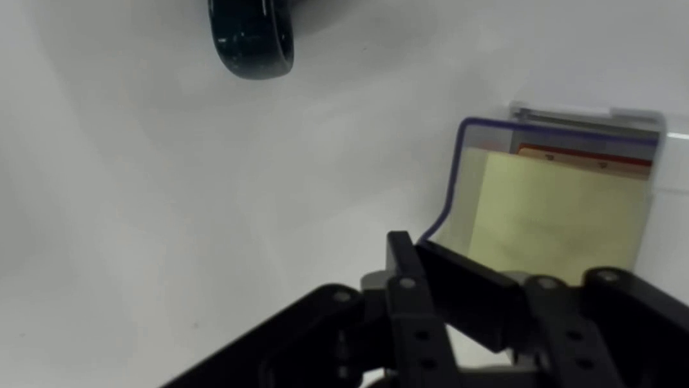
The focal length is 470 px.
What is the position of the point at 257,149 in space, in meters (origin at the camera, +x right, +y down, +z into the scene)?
(-0.050, -0.026, 0.272)

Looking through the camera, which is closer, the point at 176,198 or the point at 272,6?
the point at 272,6

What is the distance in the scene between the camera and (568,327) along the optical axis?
0.337ft

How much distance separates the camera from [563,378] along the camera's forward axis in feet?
0.274

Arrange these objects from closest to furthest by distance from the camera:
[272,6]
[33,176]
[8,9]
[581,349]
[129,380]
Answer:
1. [581,349]
2. [272,6]
3. [8,9]
4. [33,176]
5. [129,380]

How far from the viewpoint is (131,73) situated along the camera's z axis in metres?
0.261

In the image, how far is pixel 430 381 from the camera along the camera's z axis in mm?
83

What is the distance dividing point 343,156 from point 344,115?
2.4cm

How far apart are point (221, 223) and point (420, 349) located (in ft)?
0.692

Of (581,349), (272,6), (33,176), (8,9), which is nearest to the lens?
(581,349)

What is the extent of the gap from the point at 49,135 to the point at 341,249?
183mm

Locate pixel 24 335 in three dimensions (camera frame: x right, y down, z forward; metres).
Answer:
(-0.209, 0.092, 0.302)

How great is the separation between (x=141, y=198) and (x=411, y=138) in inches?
6.43

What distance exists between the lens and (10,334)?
302 millimetres

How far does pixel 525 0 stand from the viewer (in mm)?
252

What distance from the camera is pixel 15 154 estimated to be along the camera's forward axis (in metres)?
0.273

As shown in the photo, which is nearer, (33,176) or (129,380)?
(33,176)

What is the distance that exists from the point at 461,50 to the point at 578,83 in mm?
67

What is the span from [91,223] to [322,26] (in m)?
0.181

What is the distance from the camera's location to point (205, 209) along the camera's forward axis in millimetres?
281

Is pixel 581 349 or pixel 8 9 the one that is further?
pixel 8 9

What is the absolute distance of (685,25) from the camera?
0.835 ft

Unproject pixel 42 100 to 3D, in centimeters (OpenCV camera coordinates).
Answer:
(-17.1, -5.3, 26.5)
